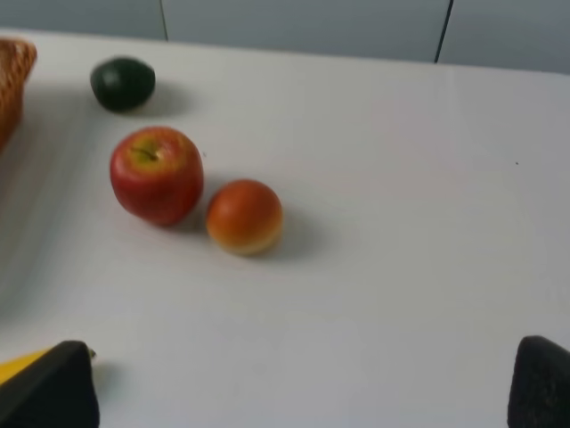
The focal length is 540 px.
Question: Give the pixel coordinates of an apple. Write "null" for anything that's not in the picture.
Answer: (158, 174)

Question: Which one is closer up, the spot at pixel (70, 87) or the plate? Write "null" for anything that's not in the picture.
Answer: null

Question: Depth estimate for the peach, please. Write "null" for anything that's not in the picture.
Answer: 43.2 cm.

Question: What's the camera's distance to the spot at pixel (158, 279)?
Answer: 44.6 cm.

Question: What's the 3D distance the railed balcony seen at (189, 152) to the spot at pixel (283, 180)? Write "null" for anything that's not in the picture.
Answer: null

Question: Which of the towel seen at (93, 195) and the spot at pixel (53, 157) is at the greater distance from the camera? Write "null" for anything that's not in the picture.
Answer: null

